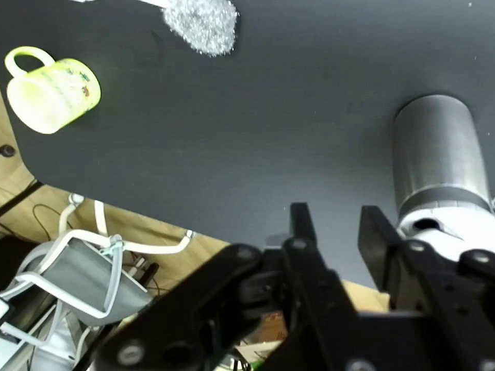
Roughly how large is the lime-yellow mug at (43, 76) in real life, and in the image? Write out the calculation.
Real span: about 13.2 cm
Endpoints: (23, 46), (72, 120)
Span in pixels = sqrt((72 - 23)^2 + (120 - 46)^2) = 89 px
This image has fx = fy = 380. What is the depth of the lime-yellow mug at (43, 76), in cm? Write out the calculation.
Distance from the camera = focal length * real span / span in pixels = 380 * 13.2 / 89 = 56.4 cm
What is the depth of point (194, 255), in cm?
202.2
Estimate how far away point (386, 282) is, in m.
0.14
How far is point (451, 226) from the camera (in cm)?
29.6
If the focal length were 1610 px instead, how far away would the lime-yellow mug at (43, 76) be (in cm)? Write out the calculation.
Distance from the camera = focal length * real span / span in pixels = 1610 * 13.2 / 89 = 238.8 cm
